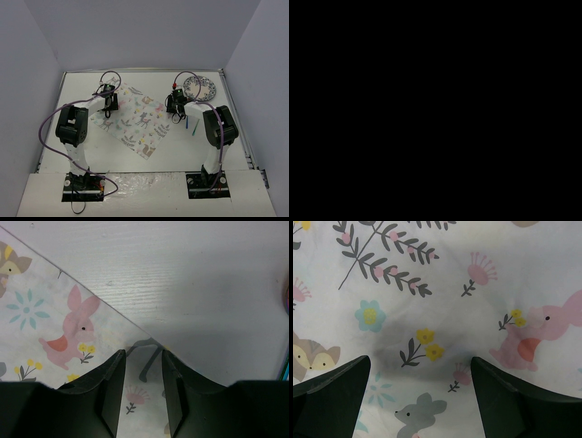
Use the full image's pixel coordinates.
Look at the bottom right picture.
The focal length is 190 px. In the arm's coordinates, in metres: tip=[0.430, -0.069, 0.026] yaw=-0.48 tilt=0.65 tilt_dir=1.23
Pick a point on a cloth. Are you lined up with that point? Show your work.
Cloth: at (429, 293)
Going straight down, the gripper lands at: (420, 359)
Gap right in the image ≈ 0.007 m
Gap up in the image ≈ 0.052 m
Image right, in the arm's axes = (cos(yaw), sin(yaw)) = (cos(-0.48), sin(-0.48)) = (0.887, -0.462)
Image up, in the arm's axes = (-sin(yaw), cos(yaw)) = (0.462, 0.887)
Move = gap right · image right + gap up · image up = 0.007 · (0.887, -0.462) + 0.052 · (0.462, 0.887) = (0.030, 0.043) m
New position = tip + move = (0.430, -0.069) + (0.030, 0.043) = (0.460, -0.026) m
Length of the move = √(0.030² + 0.043²) = 0.052 m
Lined up (within 0.02 m)? 0.052 ≥ 0.02, so no
